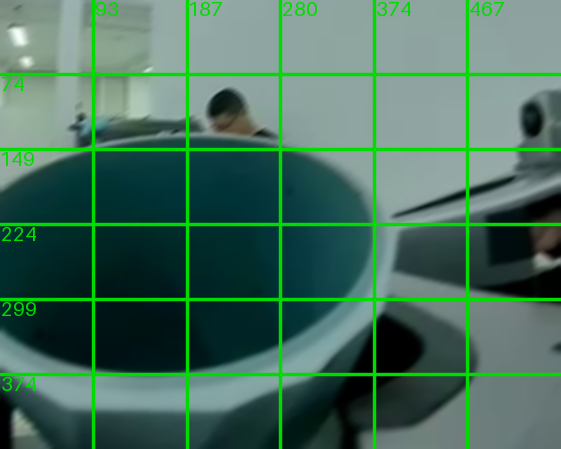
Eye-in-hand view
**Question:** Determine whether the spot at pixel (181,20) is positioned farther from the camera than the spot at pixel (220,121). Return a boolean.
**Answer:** true

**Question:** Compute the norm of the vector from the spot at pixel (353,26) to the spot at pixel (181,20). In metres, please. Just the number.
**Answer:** 1.64

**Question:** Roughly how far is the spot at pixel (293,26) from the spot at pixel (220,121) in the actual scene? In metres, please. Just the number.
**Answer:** 0.60

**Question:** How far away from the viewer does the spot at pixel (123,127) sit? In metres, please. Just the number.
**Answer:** 1.49

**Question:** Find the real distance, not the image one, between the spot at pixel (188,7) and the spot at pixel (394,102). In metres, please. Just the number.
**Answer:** 1.83

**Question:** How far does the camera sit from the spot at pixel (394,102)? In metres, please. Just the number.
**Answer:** 1.18

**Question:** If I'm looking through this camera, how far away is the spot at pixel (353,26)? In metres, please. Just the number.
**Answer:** 1.20

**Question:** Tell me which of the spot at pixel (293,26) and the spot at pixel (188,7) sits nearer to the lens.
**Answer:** spot at pixel (293,26)

